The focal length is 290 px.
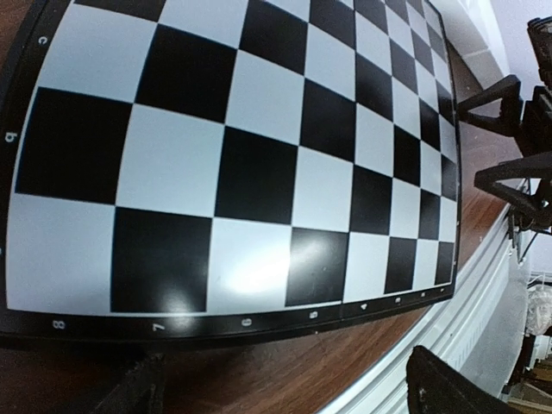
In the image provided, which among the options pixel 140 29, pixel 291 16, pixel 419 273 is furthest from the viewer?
pixel 419 273

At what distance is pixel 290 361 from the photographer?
13.0cm

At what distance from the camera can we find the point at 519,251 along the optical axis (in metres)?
0.43

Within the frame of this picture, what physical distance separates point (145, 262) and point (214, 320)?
0.03m

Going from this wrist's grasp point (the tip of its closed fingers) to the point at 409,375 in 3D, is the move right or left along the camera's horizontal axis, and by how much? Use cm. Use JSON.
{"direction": "right", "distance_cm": 4.5}

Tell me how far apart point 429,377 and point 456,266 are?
6.67 inches

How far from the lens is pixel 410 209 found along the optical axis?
0.16 metres

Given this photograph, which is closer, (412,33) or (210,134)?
(210,134)

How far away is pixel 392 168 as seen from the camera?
0.499 ft

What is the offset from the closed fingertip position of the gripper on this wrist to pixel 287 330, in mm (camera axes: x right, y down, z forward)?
(0, -5, 21)

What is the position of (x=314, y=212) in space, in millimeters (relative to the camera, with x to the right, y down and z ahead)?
(13, -1, 119)

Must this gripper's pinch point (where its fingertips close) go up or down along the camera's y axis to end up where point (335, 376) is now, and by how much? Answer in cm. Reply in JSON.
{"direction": "down", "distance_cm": 4.0}

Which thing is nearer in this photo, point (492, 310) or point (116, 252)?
point (116, 252)

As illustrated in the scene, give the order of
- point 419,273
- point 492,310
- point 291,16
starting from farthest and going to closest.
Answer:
1. point 492,310
2. point 419,273
3. point 291,16

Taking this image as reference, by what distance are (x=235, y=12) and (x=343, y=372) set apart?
0.19m

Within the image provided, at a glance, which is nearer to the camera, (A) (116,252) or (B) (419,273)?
(A) (116,252)

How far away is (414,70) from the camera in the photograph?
0.17m

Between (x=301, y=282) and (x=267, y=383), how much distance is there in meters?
0.06

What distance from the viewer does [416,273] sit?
170mm

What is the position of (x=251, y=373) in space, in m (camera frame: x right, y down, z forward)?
(-0.015, 0.071, 0.117)

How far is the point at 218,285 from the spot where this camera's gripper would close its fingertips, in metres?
0.04

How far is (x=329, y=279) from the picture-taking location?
12.5 cm

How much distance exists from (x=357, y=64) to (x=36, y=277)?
0.546 feet

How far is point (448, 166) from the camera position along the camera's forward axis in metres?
0.20

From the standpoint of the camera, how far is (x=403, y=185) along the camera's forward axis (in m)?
0.16

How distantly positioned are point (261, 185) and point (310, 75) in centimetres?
5.6

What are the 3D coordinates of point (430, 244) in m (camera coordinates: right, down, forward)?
(0.100, 0.020, 0.181)
